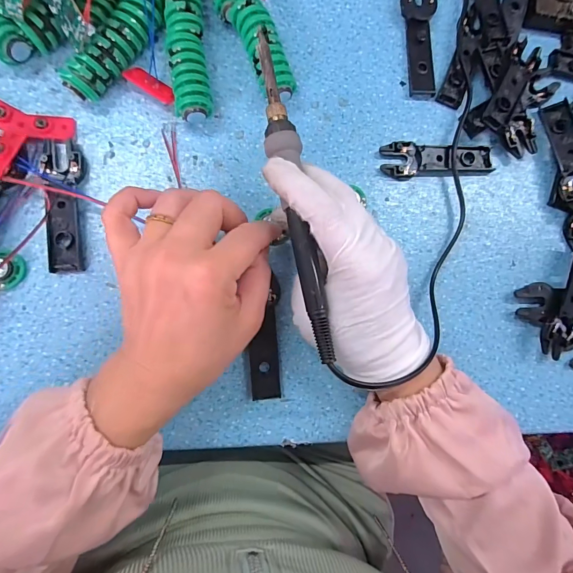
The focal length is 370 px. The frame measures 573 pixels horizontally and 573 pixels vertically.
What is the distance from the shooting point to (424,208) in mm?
283

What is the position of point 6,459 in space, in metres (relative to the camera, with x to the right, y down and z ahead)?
(-0.134, 0.083, 0.184)

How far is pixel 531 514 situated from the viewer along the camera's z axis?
21.6 cm

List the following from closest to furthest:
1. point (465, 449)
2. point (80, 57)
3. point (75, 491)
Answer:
point (75, 491) < point (465, 449) < point (80, 57)

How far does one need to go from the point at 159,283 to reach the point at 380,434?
0.533 ft

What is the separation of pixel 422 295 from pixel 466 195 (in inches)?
3.54

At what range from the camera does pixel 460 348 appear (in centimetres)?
27.5

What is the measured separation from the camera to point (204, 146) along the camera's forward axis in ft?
0.909

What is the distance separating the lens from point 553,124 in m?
0.289

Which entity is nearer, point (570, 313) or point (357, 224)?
point (357, 224)

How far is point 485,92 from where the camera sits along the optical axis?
0.960ft

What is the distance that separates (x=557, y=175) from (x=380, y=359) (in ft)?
0.733

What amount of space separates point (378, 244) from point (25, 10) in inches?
10.85

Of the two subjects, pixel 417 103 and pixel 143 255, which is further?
pixel 417 103

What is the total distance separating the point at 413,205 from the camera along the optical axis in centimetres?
28.3

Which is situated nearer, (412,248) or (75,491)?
(75,491)

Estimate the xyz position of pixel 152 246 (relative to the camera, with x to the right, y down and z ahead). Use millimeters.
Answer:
(-71, -21, 199)

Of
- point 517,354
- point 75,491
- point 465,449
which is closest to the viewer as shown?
point 75,491

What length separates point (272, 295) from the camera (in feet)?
0.878

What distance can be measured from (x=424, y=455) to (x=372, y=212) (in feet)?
0.562

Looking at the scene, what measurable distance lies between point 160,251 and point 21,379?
14.8 cm

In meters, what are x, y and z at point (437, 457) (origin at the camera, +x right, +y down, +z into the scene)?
(0.089, 0.100, 0.211)

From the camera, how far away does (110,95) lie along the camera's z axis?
274 millimetres
